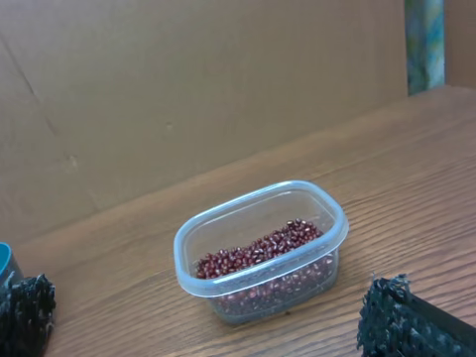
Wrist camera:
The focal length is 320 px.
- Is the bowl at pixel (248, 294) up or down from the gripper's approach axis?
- Down.
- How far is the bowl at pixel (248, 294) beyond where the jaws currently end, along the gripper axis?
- 14.0 centimetres.
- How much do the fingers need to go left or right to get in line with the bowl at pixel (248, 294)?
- Right by 3.1 centimetres.
